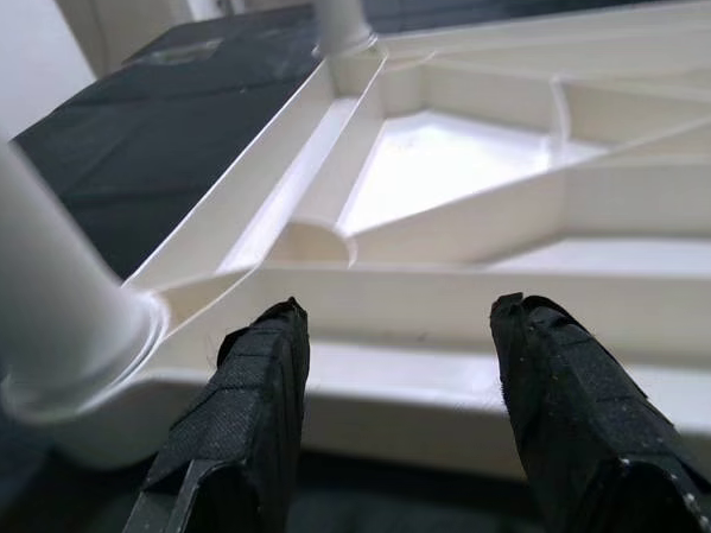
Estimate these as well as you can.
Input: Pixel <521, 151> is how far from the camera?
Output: ~259 mm
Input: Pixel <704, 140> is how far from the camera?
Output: ~207 mm
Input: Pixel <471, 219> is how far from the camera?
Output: ~193 mm
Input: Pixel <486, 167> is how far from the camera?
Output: ~254 mm
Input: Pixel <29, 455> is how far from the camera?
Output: ~166 mm
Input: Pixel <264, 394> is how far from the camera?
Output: ~69 mm
